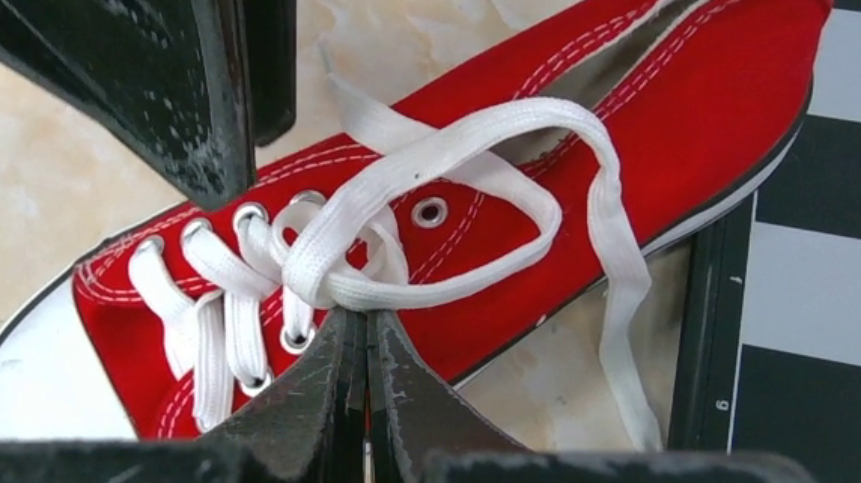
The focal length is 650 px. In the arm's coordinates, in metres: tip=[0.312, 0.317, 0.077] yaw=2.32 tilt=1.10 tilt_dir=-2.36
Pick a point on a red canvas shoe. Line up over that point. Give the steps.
Red canvas shoe: at (455, 215)
Where the gripper would land: (375, 334)
Offset right in the picture ≈ 0.021 m
Offset up in the picture ≈ 0.027 m
Picture right, in the arm's axes = (cos(yaw), sin(yaw)) = (cos(2.32), sin(2.32)) = (-0.681, 0.732)
Picture up, in the arm's axes = (-sin(yaw), cos(yaw)) = (-0.732, -0.681)
Move = offset right × picture right + offset up × picture up = 0.021 × (-0.681, 0.732) + 0.027 × (-0.732, -0.681) = (-0.034, -0.003) m
Goal = tip + move = (0.312, 0.317) + (-0.034, -0.003) = (0.278, 0.314) m
Length of the move = √((-0.034)² + (-0.003)²) = 0.034 m
Lined up before moving (within 0.02 m)? 0.034 ≥ 0.02, so no
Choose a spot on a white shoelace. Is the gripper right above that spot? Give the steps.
White shoelace: at (216, 348)
Where the gripper would land: (375, 334)
Offset right in the picture ≈ -0.039 m
Offset up in the picture ≈ -0.006 m
Picture right, in the arm's axes = (cos(yaw), sin(yaw)) = (cos(2.32), sin(2.32)) = (-0.681, 0.732)
Picture up, in the arm's axes = (-sin(yaw), cos(yaw)) = (-0.732, -0.681)
Move = offset right × picture right + offset up × picture up = -0.039 × (-0.681, 0.732) + (-0.006) × (-0.732, -0.681) = (0.031, -0.024) m
Goal = tip + move = (0.312, 0.317) + (0.031, -0.024) = (0.343, 0.293) m
Length of the move = √(0.031² + (-0.024)²) = 0.039 m
Lined up (within 0.02 m)? 0.039 ≥ 0.02, so no
